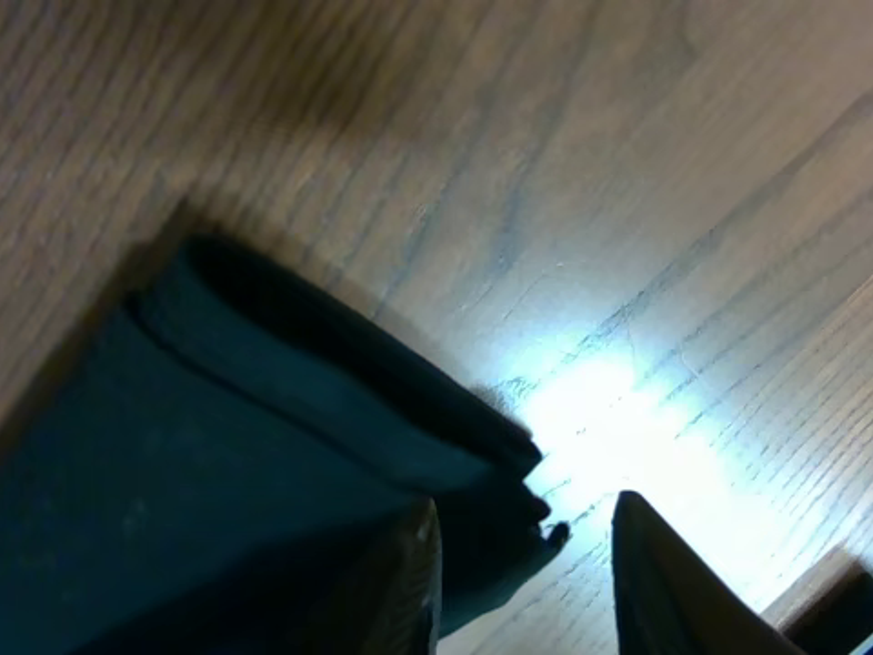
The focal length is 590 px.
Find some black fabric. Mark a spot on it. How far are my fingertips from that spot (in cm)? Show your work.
Where the fingertips would meet: at (520, 541), depth ≈ 9.5 cm
Black fabric: at (250, 428), depth ≈ 16.3 cm
Forward = object depth - fingertip depth = 16.3 - 9.5 = 6.8 cm
Right of the fingertips ≈ -7.5 cm
Down from the fingertips ≈ -0.6 cm
Straight-line distance = sqrt(forward^2 + right^2 + down^2) = sqrt(6.8^2 + (-7.5)^2 + (-0.6)^2) = 10.1 cm
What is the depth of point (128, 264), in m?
0.153
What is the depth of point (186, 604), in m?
0.184
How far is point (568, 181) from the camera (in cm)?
16.7
